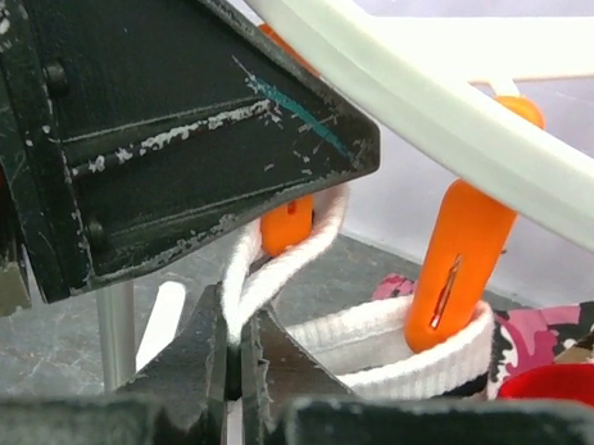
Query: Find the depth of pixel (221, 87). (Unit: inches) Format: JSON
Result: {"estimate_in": 4}
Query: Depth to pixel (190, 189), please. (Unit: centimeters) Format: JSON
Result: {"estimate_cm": 12}
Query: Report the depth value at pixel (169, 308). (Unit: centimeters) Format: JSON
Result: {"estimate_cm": 56}
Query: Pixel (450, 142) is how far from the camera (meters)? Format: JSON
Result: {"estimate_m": 0.11}
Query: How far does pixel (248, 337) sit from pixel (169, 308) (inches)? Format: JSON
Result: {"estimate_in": 19}
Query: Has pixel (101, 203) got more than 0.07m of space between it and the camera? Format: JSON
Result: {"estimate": true}
